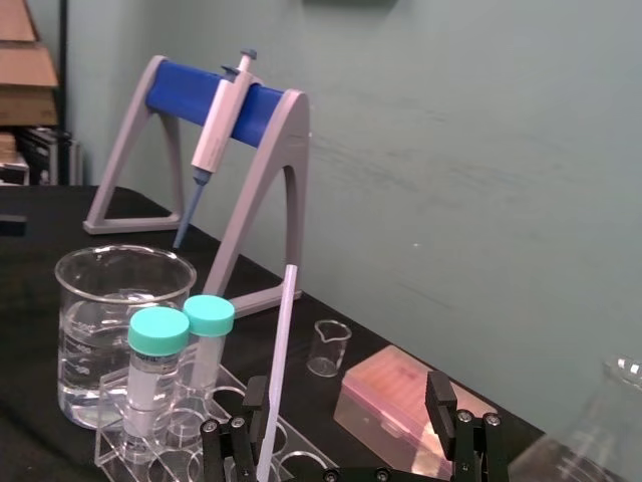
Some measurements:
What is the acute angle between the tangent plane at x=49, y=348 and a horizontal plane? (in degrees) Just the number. 0
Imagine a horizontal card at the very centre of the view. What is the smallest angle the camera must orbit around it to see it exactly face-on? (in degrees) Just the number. 72
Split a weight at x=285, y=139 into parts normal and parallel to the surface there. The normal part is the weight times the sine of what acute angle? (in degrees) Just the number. 1
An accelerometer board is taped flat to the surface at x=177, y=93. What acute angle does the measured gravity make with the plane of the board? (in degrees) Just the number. 13
